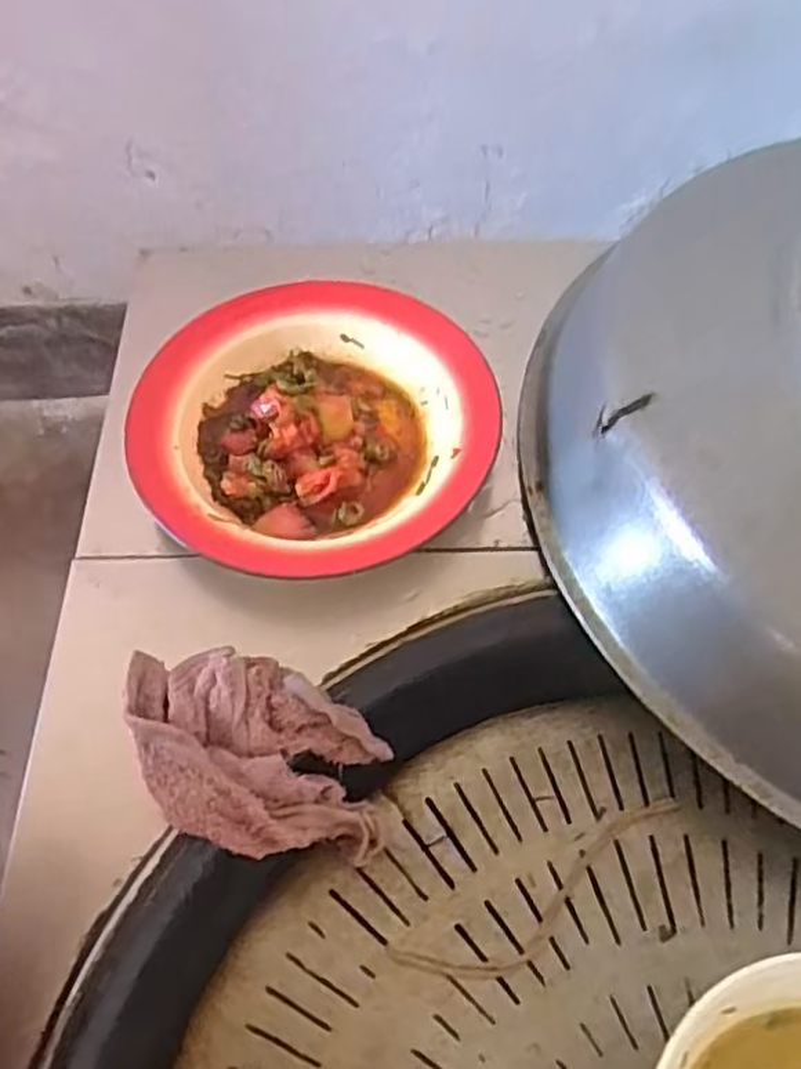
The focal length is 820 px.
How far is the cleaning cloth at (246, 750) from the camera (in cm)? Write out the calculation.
Edges: (136, 755), (391, 755)
Actual size ≈ 13.5 cm
Size in the image = 391 - 136 = 255 px
Depth = focal length * actual size / size in the image = 820 * 13.5 / 255 = 43.4 cm
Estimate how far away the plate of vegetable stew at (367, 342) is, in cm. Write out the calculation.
Edges: (124, 429), (502, 429)
Actual size ≈ 24.6 cm
Size in the image = 502 - 124 = 378 px
Depth = focal length * actual size / size in the image = 820 * 24.6 / 378 = 53.4 cm
